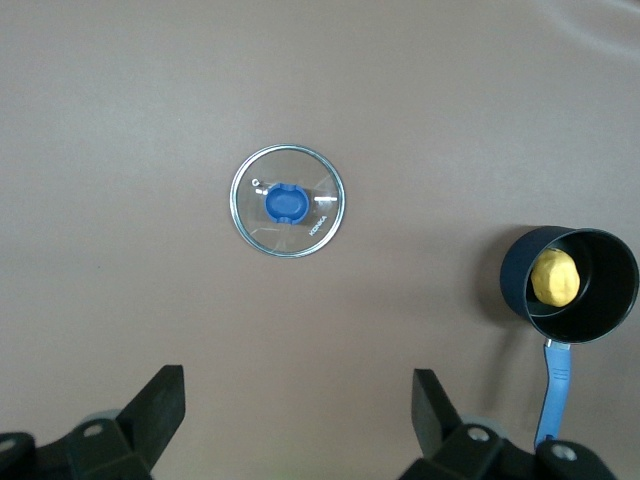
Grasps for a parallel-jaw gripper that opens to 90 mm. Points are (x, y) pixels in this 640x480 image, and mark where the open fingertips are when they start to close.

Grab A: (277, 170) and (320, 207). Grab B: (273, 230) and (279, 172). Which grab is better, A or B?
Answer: B

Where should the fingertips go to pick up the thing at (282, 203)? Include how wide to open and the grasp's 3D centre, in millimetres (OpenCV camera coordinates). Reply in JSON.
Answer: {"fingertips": [[266, 184], [309, 220]], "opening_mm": 82, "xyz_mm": [-51, -61, 568]}

